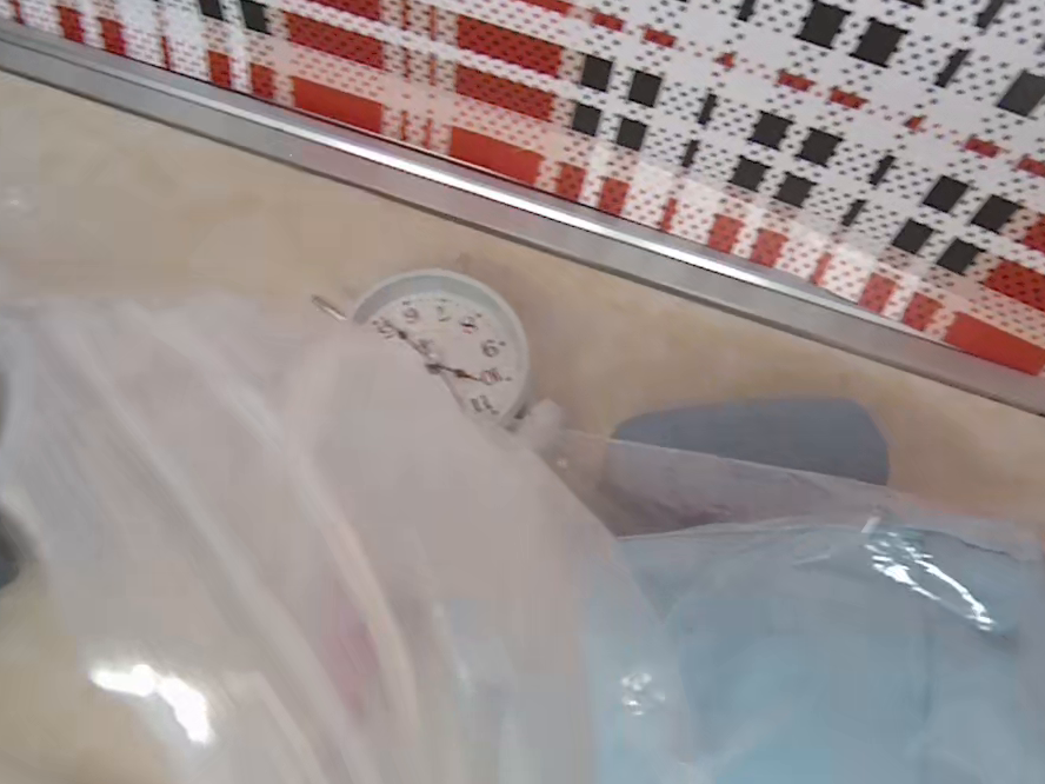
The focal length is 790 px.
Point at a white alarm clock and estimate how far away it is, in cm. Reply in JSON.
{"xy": [432, 310], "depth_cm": 43.8}
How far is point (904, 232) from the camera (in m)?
0.490
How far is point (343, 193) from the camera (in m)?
0.525
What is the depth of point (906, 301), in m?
0.530
